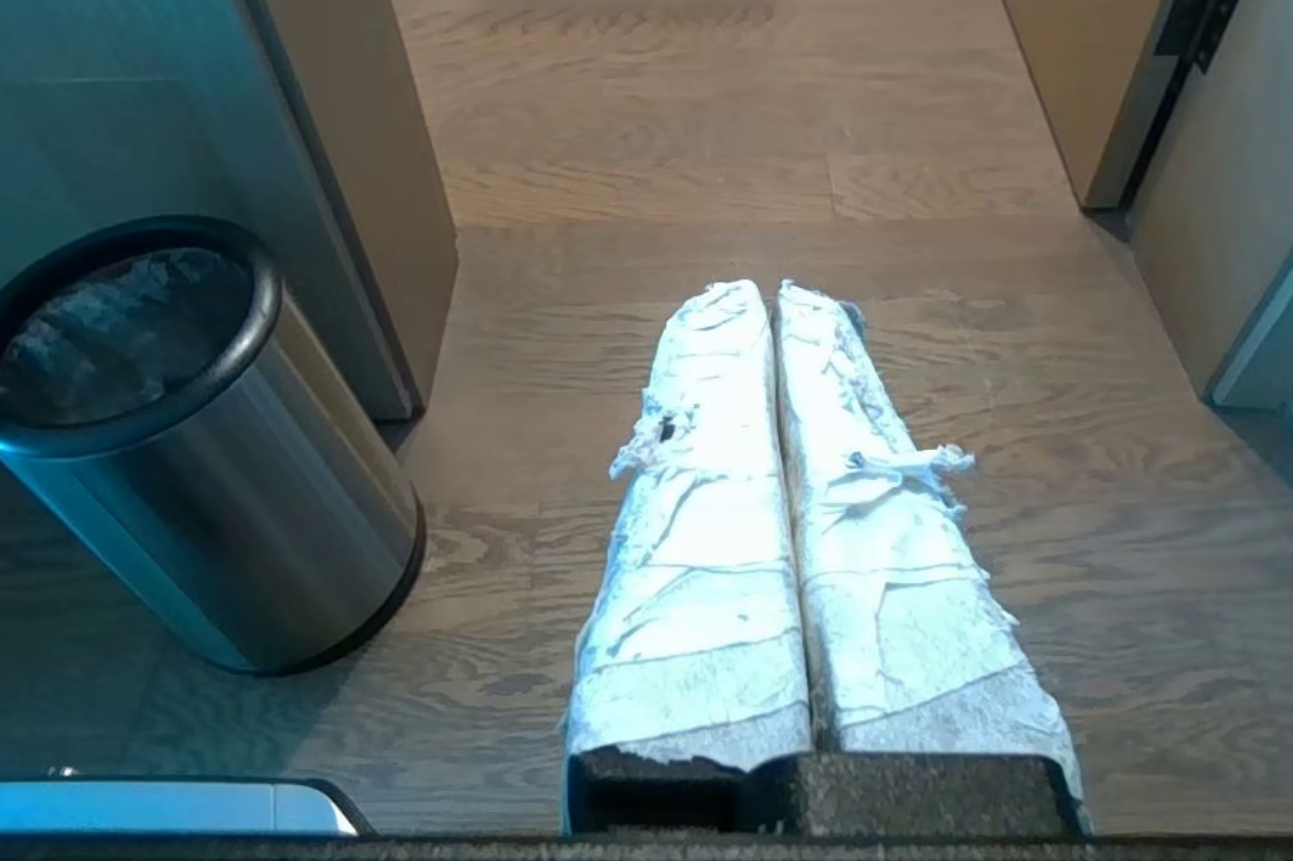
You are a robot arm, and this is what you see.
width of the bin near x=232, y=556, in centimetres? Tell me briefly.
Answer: The bin near x=232, y=556 has a width of 21.7 cm.
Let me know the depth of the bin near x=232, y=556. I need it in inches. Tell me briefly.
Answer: The camera is separated from the bin near x=232, y=556 by 26.0 in.
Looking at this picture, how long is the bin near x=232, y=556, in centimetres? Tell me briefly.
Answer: The longest side of the bin near x=232, y=556 is approximately 38.8 cm.
